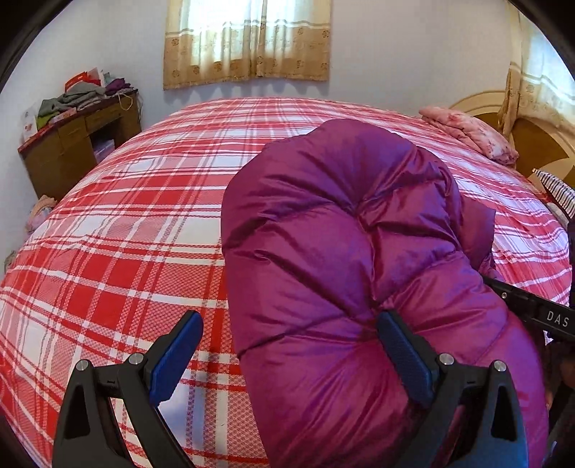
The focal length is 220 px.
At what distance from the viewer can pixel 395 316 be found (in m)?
0.09

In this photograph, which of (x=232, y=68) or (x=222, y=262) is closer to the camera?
(x=222, y=262)

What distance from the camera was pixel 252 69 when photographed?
143.0cm

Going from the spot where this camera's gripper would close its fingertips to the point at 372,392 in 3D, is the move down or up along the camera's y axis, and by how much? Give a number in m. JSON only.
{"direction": "down", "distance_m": 0.026}

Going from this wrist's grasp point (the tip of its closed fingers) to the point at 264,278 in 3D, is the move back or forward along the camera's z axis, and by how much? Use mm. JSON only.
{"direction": "back", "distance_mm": 24}

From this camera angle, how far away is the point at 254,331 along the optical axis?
0.10 m

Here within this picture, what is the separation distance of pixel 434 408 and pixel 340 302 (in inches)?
2.73

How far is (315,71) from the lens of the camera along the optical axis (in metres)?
1.49

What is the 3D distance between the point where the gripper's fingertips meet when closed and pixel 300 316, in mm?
33

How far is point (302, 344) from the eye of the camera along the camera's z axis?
92 mm

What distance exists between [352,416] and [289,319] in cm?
5.2

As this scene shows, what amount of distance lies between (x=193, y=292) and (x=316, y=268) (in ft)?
0.35

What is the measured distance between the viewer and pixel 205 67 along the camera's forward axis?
1.36m

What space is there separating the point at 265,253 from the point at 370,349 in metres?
0.07

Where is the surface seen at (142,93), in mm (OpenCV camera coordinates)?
(-1449, -1514, 1407)

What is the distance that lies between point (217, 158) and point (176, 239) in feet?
0.65

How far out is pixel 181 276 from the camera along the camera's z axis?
17.0 centimetres

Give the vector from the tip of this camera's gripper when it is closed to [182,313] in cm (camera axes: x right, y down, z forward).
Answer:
(-7.9, 1.4, 1.5)

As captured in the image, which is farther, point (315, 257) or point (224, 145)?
point (224, 145)

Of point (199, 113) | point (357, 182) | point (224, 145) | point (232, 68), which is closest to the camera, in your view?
point (357, 182)

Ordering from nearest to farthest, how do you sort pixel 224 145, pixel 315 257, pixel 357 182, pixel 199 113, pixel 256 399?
pixel 256 399
pixel 315 257
pixel 357 182
pixel 224 145
pixel 199 113

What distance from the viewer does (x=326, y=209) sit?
4.96 inches

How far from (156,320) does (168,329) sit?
13 millimetres

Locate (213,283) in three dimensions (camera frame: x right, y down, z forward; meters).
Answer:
(-0.061, 0.028, 0.168)

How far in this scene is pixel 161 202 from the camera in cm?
24.2

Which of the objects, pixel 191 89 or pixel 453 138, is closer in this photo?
pixel 453 138

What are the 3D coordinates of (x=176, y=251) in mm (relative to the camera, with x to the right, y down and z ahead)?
(-107, 4, 189)
